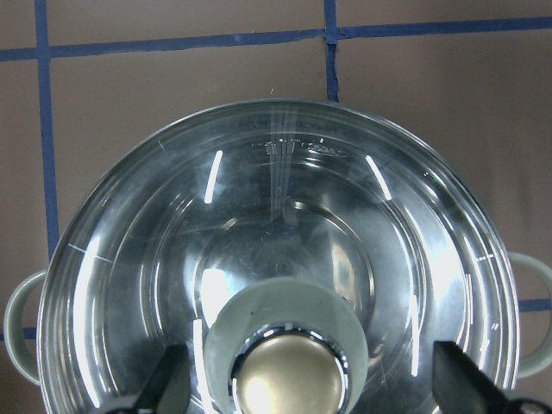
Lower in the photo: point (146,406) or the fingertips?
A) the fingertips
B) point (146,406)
B) point (146,406)
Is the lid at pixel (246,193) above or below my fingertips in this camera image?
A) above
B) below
A) above
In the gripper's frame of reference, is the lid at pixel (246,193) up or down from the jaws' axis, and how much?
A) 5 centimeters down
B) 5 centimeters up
B) 5 centimeters up
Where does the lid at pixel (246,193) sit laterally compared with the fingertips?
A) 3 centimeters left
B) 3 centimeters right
A) 3 centimeters left
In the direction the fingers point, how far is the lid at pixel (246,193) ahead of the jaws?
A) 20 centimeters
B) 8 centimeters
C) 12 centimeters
C) 12 centimeters
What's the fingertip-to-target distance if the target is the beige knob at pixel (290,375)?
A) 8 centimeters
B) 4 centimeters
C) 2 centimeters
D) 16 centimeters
C) 2 centimeters
